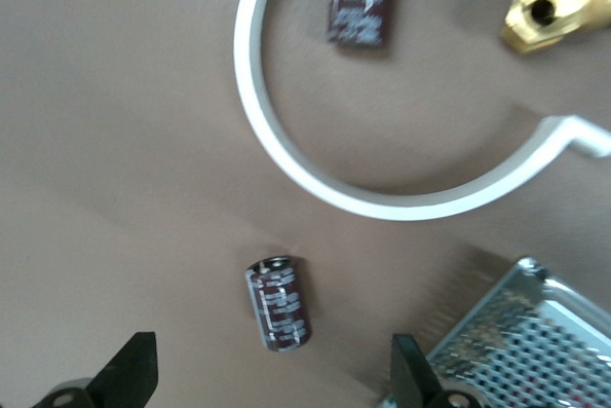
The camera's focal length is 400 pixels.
Question: How far does the hand need to go straight ahead to be even with the dark electrolytic capacitor at 271,277?
Answer: 53 millimeters.

Question: Calculate the tool-frame translation, excluding approach, that aligns the gripper with the dark electrolytic capacitor at 271,277.
Answer: 5 millimeters to the left, 18 millimeters up.

